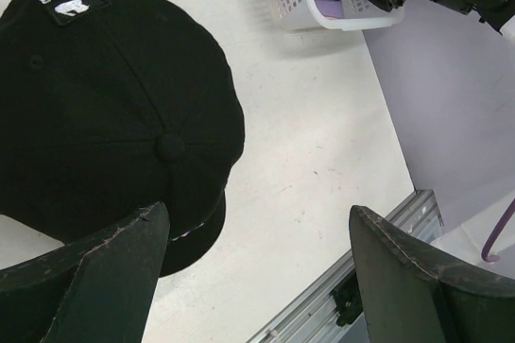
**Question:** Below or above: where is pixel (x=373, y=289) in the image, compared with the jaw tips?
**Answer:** Below

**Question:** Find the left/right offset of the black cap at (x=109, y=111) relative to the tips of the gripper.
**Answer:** Left: 0.079 m

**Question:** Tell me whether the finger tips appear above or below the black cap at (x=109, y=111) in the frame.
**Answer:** Below

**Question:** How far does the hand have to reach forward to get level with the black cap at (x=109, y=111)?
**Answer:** Approx. 0.064 m

